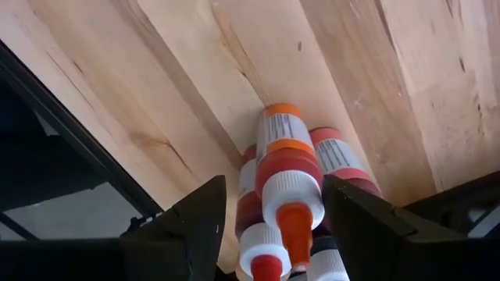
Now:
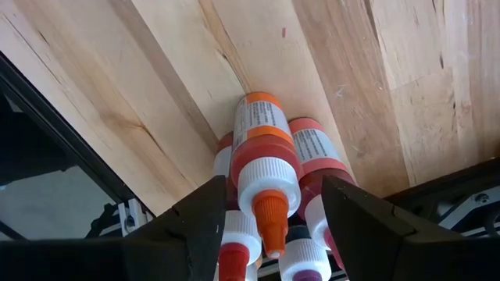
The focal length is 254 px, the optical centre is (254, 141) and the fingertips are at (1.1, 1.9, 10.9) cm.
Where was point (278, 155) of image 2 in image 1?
[299, 168]
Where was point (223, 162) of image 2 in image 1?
[248, 177]
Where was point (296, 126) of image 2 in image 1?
[317, 137]
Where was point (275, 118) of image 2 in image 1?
[293, 130]
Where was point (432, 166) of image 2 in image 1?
[459, 170]
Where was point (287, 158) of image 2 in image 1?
[309, 170]
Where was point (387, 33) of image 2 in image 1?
[403, 40]
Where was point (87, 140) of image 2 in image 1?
[118, 159]
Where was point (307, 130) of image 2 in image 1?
[327, 141]
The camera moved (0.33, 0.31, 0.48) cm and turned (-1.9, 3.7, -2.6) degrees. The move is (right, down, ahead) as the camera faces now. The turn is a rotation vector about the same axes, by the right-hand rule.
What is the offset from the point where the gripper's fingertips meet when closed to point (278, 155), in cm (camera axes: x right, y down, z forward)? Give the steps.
Match in image 1: (299, 168)
Lens distortion: small
Corrected for the turn = (299, 168) rotated by (1.9, -3.7, 2.6) degrees = (281, 161)
Parallax in y = 161 - 155 = 6 px, too small to triangulate
Depth ≈ 11.1 cm
Right of the camera = (x - centre x) * depth / focal length = (278 - 254) * 11.1 / 254 = 1.0 cm
Down from the camera = (y - centre y) * depth / focal length = (155 - 141) * 11.1 / 254 = 0.6 cm
Offset = (right, down, depth) - fingertips = (1.0, 0.6, 11.1) - (1.1, 1.9, 10.9) = (-0.1, -1.3, 0.2) cm
Between the fingers? maybe
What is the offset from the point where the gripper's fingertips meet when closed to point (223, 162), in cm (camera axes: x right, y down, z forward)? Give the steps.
Match in image 1: (248, 177)
Lens distortion: small
Corrected for the turn = (248, 177) rotated by (1.9, -3.7, 2.6) degrees = (230, 168)
Parallax in x = 230 - 223 = 7 px, too small to triangulate
Depth ≈ 16.5 cm
Right of the camera = (x - centre x) * depth / focal length = (223 - 254) * 16.5 / 254 = -2.0 cm
Down from the camera = (y - centre y) * depth / focal length = (162 - 141) * 16.5 / 254 = 1.4 cm
Offset = (right, down, depth) - fingertips = (-2.0, 1.4, 16.5) - (1.1, 1.9, 10.9) = (-3.1, -0.5, 5.6) cm
Between the fingers? no
